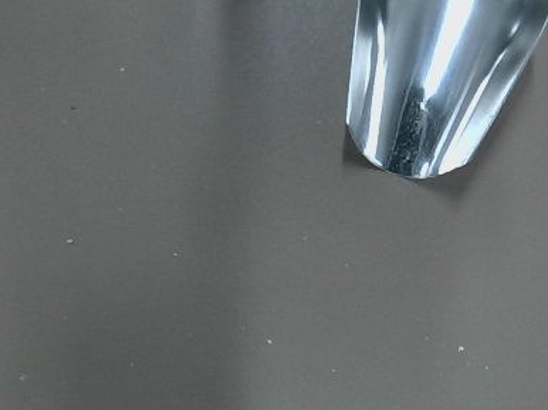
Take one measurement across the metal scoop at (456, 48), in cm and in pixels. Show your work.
Physical size ≈ 9.2 cm
Endpoints: (354, 35), (530, 59)
Size in the image = √((530 − 354)² + (59 − 35)²) = 178 px
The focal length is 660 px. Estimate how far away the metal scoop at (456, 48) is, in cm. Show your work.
Distance = focal length × physical size ÷ size in the image = 660 × 9.2 ÷ 178 = 34.1 cm
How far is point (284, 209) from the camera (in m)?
0.36
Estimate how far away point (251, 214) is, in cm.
35.6
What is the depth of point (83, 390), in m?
0.35
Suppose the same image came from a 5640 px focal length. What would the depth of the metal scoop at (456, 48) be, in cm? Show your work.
Distance = focal length × physical size ÷ size in the image = 5640 × 9.2 ÷ 178 = 291.5 cm
